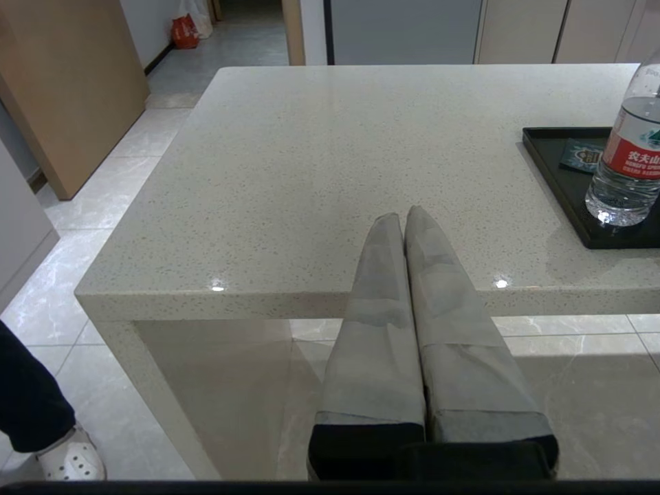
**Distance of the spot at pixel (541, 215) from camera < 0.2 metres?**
no

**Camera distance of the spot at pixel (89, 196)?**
about 2.41 metres

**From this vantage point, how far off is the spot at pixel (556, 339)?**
about 1.45 metres

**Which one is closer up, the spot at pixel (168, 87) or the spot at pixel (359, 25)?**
the spot at pixel (359, 25)

